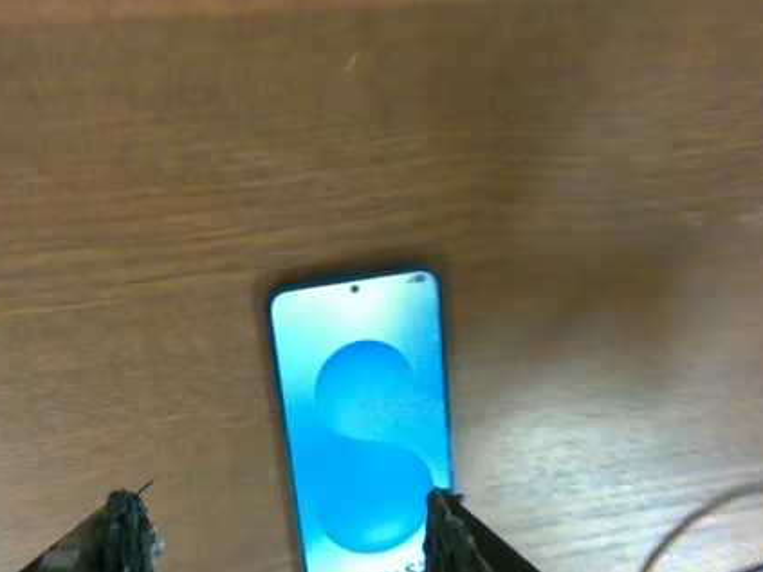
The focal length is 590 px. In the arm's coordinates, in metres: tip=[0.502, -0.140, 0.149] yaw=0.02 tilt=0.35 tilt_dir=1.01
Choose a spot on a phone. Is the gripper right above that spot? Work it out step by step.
Phone: pixel (356, 325)
Going straight down, the gripper lands at: (224, 339)
Gap right in the picture ≈ 0.055 m
Gap up in the picture ≈ 0.006 m
Picture right, in the arm's axes = (cos(yaw), sin(yaw)) = (cos(0.02), sin(0.02)) = (1.000, 0.020)
Picture up, in the arm's axes = (-sin(yaw), cos(yaw)) = (-0.020, 1.000)
Move = gap right · picture right + gap up · picture up = 0.055 · (1.000, 0.020) + 0.006 · (-0.020, 1.000) = (0.055, 0.007) m
New position = tip + move = (0.502, -0.140) + (0.055, 0.007) = (0.557, -0.133) m
Length of the move = √(0.055² + 0.007²) = 0.055 m
Lined up (within 0.02 m)? 0.055 ≥ 0.02, so no
